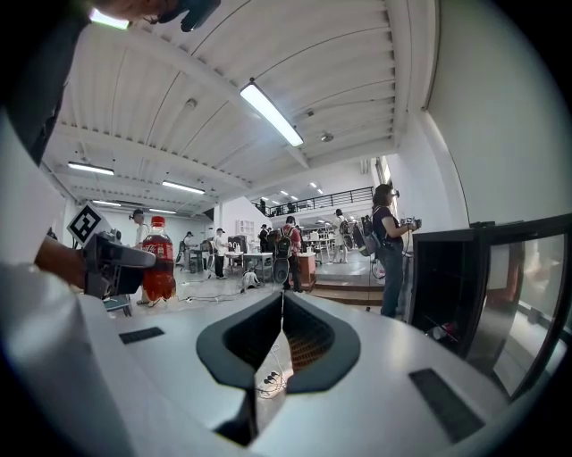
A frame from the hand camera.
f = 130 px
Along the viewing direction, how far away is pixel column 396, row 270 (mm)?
1152
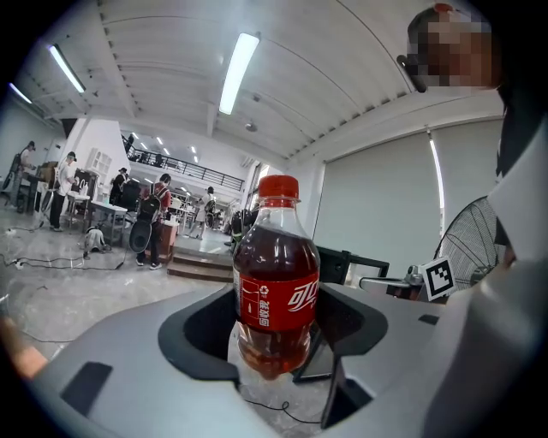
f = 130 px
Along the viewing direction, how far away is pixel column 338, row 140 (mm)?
1721
